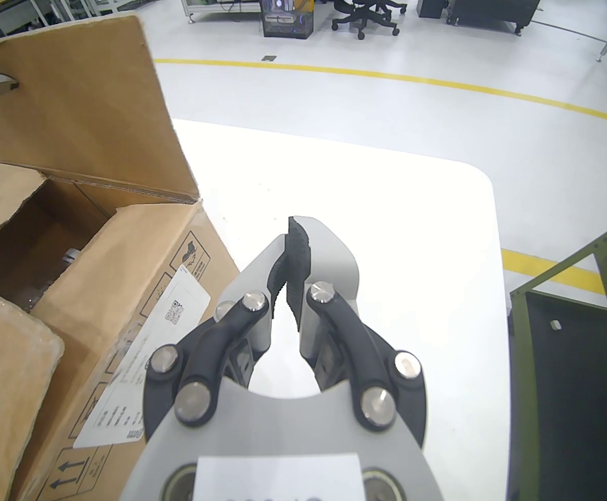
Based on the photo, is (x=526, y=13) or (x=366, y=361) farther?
(x=526, y=13)

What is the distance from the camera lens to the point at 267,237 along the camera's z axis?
1.198 feet

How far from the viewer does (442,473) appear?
22.7 cm

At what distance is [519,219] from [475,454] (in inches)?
49.29

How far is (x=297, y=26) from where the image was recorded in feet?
6.997

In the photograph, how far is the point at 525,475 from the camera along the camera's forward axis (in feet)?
1.883

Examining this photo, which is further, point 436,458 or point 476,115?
point 476,115

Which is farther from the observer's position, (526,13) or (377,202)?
(526,13)

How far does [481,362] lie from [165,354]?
32.6 centimetres

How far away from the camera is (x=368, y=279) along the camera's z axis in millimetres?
329

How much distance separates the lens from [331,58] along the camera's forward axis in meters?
1.935

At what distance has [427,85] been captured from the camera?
5.521 ft

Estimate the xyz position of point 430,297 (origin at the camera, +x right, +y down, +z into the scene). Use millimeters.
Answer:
(156, 60, 314)

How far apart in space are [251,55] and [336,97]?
3.494ft

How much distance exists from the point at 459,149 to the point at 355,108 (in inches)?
27.11

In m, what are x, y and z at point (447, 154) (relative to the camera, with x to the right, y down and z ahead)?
(0.782, -0.527, 1.330)

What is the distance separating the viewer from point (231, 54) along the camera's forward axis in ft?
6.779

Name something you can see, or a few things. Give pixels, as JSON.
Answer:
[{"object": "shipping label", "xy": [141, 354]}, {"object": "box", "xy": [125, 241]}]
